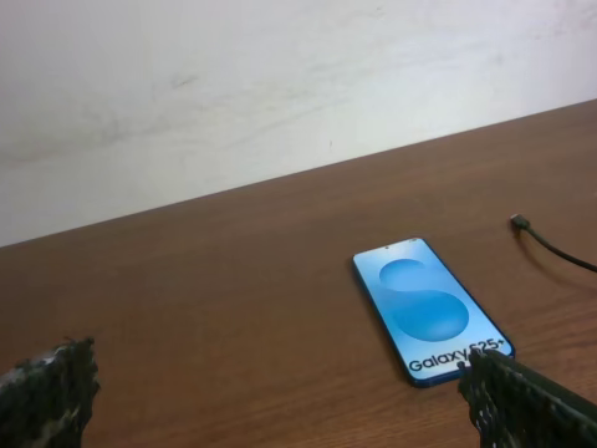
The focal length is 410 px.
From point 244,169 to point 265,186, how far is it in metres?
0.043

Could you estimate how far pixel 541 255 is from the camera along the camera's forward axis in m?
0.363

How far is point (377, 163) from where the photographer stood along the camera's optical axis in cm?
60.1

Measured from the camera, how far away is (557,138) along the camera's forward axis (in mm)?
556

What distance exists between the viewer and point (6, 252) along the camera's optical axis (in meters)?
0.588

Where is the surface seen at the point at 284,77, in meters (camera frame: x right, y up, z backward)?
(-0.020, 0.204, -0.563)

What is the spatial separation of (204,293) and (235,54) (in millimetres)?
325

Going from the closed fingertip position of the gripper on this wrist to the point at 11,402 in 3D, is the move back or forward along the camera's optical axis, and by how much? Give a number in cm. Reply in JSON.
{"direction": "back", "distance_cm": 2.7}

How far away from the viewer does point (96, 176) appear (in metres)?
0.587

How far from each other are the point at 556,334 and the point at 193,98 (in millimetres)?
494

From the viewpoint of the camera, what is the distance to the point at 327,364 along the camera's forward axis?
0.306 metres

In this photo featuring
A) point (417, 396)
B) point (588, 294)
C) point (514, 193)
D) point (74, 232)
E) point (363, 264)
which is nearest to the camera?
point (417, 396)

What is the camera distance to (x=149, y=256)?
49.6 centimetres

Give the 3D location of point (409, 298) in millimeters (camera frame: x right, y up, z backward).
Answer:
(94, -62, -342)

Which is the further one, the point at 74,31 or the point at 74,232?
the point at 74,232

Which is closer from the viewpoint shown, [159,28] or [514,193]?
[514,193]

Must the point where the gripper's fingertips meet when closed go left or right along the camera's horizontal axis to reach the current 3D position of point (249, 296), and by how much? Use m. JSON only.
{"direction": "left", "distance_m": 0.045}

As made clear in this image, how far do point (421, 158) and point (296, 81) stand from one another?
0.209 meters

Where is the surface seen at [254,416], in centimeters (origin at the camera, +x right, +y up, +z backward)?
(-3.1, -13.4, -27.9)

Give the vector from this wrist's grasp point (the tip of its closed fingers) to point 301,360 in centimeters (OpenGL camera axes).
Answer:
(0.6, -7.2, -21.8)

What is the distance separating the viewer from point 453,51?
58.3 cm

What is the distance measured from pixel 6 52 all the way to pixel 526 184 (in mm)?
654

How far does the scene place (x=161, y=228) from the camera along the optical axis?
55.8 centimetres

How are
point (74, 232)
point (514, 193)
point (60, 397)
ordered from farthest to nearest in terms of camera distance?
point (74, 232), point (514, 193), point (60, 397)

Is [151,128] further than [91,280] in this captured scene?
Yes

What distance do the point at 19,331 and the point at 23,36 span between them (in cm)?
35.9

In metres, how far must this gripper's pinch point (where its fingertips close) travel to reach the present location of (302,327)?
0.254
